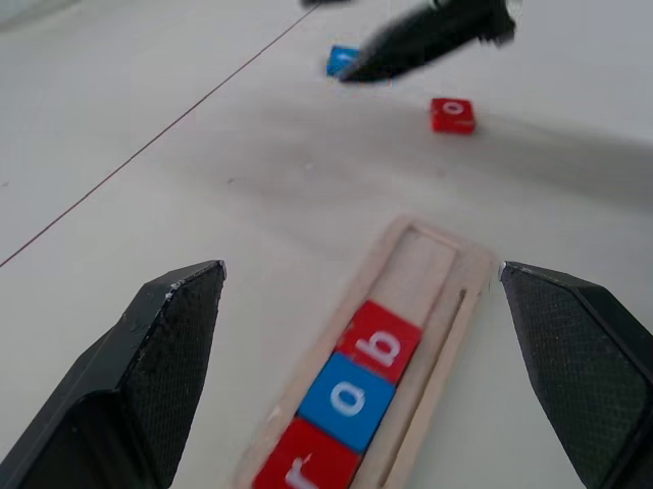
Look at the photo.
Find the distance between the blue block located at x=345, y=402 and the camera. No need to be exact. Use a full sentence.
Relative to the camera, the blue block located at x=345, y=402 sits at a depth of 16 cm.
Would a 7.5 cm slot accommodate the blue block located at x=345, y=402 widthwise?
Yes.
